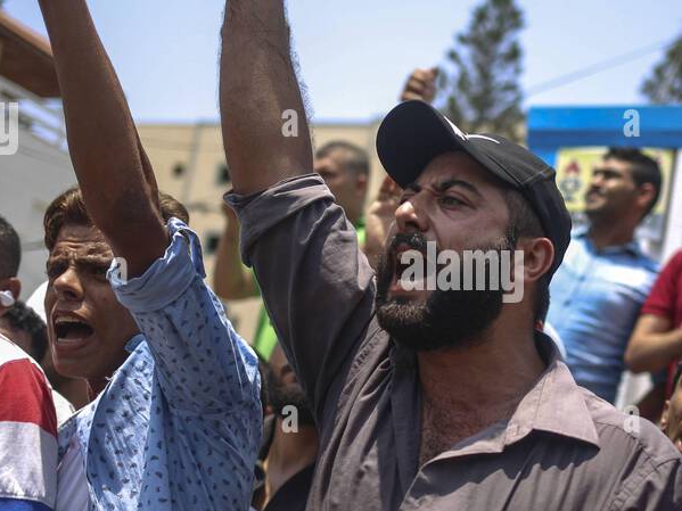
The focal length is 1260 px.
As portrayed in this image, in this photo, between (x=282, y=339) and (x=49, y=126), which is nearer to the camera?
(x=282, y=339)

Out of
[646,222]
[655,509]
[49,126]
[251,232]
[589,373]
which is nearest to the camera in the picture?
[655,509]

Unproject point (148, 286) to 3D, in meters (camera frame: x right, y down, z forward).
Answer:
(-0.40, 0.07, 2.69)

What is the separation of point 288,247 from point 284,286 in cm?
9

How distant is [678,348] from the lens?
201 inches

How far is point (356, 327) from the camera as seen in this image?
9.94ft

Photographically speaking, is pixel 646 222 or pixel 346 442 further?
pixel 646 222

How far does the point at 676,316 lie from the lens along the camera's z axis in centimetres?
535

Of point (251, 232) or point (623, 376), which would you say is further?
point (623, 376)

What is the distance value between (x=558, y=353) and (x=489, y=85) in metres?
41.9

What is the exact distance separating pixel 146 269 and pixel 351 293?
0.51 metres

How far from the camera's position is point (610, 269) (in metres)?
5.83

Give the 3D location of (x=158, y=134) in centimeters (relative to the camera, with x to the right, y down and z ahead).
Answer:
(-598, -397, 4293)

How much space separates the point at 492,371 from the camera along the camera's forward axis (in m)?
2.85

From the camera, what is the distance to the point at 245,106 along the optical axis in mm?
2946

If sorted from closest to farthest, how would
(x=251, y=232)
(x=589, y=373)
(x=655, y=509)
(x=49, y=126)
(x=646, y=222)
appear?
(x=655, y=509), (x=251, y=232), (x=589, y=373), (x=646, y=222), (x=49, y=126)

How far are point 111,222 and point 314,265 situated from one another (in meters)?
0.48

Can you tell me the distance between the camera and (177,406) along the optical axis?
9.34 feet

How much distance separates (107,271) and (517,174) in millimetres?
1029

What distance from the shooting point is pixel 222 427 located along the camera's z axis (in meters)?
2.88

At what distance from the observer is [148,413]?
2857 mm

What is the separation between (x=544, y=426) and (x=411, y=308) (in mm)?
399

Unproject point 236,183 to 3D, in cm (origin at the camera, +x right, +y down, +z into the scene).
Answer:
(-24, -17, 300)
